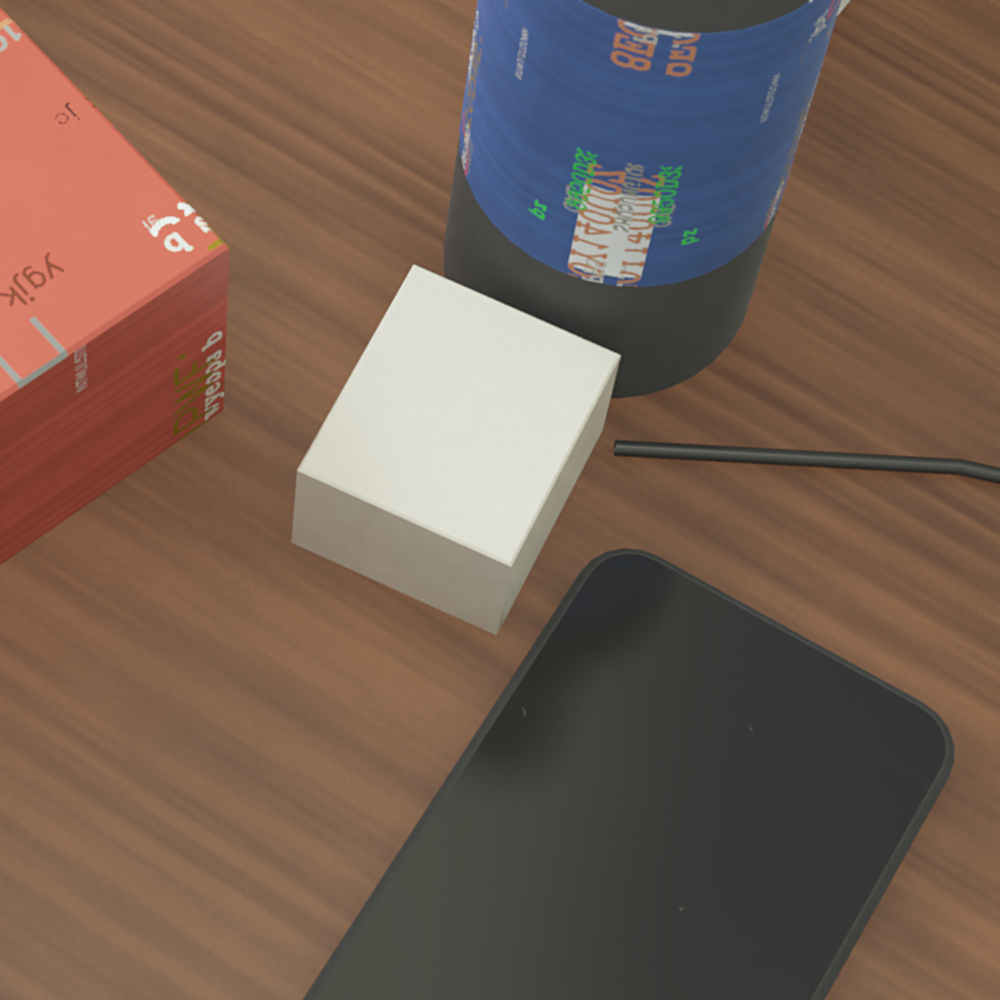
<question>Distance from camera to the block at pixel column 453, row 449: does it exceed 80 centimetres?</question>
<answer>nope</answer>
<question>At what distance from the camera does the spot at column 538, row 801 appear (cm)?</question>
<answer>56.8 centimetres or so.</answer>
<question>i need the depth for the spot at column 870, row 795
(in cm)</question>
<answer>Approximately 57.5 centimetres.</answer>
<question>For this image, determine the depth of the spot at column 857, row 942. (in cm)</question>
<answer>Around 57.0 centimetres.</answer>
